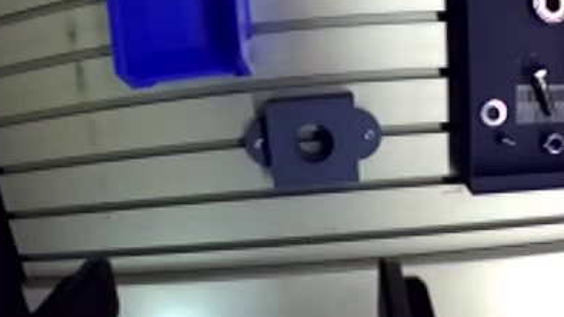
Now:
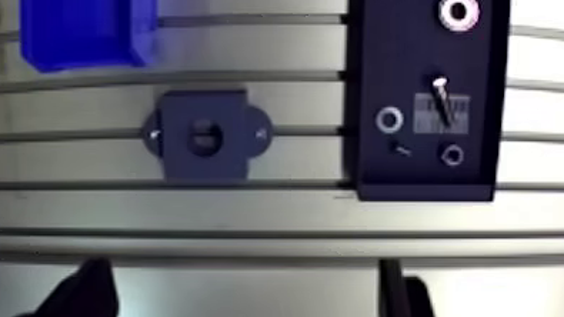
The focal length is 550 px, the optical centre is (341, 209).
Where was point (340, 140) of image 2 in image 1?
[446, 136]
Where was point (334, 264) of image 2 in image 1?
[444, 259]
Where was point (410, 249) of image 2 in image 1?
[518, 237]
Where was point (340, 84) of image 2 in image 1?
[443, 81]
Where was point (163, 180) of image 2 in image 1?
[271, 189]
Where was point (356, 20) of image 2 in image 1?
[456, 17]
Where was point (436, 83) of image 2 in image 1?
[537, 75]
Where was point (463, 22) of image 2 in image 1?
[557, 13]
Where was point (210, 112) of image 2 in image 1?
[318, 116]
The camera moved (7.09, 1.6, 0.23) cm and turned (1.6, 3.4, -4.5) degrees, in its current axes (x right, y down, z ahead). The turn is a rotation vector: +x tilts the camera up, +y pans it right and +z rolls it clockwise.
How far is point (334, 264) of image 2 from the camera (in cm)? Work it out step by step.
In image 1: (444, 259)
Lens distortion: small
With the camera's turn undone = (444, 259) rotated by (-1.6, -3.4, 4.5) degrees = (406, 281)
Disparity in x = 406 - 334 = 72 px
Pixels from centre = 406 - 341 = 65 px
Depth = (focal length × move right - pixels from centre × move ahead) / disparity = (550 × 7.09 - 65 × 0.23) / 72 = (3899.5 - 14.95) / 72 = 3884.55 / 72 = 54.0 cm
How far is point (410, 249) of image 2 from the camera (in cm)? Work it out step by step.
In image 1: (518, 237)
Lens distortion: too large to triangulate
Depth by eye ≈ 53.2 cm
